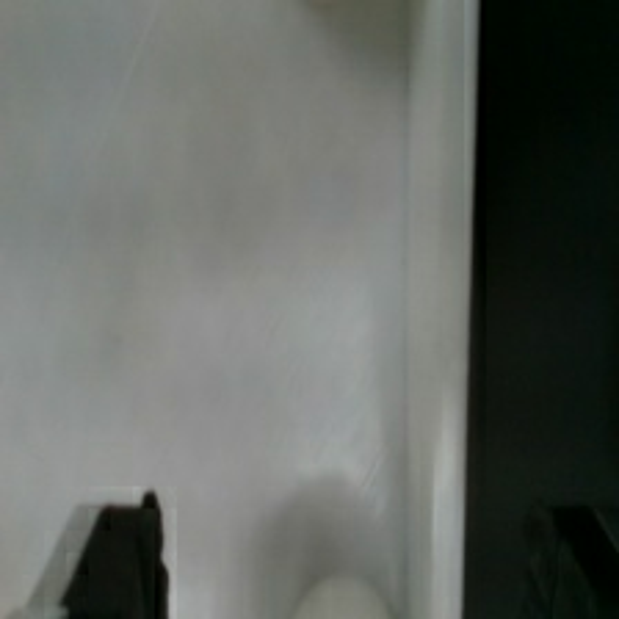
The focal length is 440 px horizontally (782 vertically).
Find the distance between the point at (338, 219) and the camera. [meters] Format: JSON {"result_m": 0.110}
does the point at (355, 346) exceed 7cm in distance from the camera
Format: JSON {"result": true}
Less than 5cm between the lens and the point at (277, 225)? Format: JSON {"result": false}
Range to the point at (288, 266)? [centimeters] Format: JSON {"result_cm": 11.0}
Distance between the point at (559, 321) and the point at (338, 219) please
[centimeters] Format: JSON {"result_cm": 6.1}
